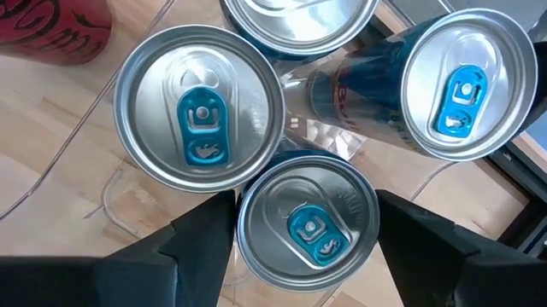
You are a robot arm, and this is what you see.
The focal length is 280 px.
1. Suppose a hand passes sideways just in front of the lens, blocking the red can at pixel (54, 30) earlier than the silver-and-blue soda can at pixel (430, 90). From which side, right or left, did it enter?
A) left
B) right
A)
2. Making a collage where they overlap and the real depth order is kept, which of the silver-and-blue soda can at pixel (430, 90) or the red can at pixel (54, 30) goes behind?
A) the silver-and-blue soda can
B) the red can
B)
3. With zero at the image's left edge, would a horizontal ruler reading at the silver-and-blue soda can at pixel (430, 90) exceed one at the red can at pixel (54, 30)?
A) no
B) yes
B)
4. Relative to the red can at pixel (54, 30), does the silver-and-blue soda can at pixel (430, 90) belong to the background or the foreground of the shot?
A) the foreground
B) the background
A)
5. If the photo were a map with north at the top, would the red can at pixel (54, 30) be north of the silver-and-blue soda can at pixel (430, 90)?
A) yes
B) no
A)
